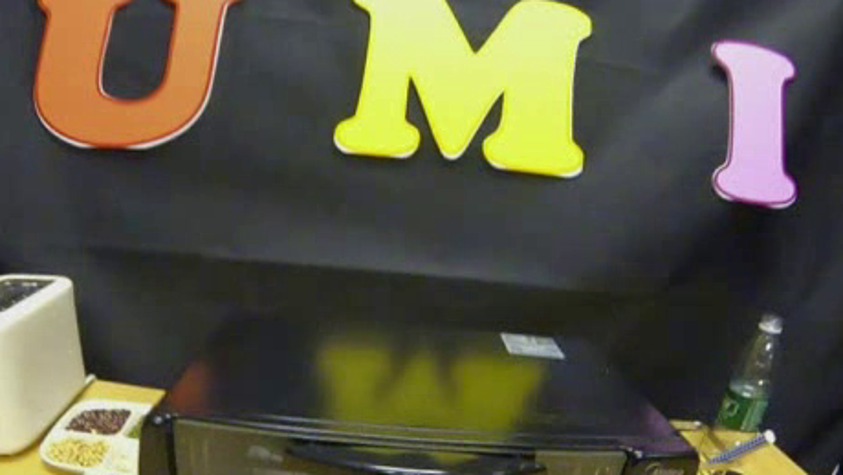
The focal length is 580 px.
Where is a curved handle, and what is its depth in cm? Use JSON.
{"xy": [336, 455], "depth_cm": 28.1}
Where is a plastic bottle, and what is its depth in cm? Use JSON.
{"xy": [750, 382], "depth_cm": 57.6}
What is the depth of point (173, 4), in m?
0.623
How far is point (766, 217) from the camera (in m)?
0.745
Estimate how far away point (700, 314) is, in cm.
77.6
